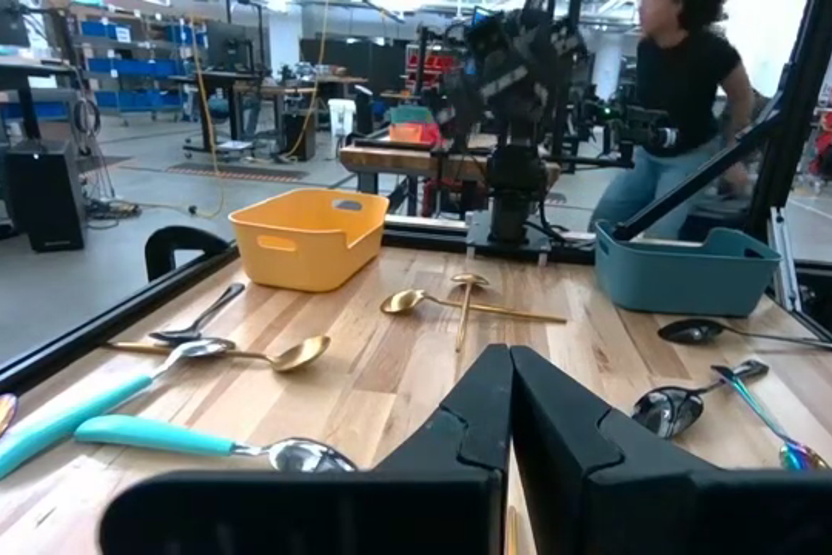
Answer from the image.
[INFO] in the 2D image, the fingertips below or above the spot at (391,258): below
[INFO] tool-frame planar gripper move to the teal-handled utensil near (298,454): left 123 mm and down 165 mm
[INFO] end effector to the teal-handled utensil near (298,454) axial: 174 mm
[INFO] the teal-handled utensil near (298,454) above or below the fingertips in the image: below
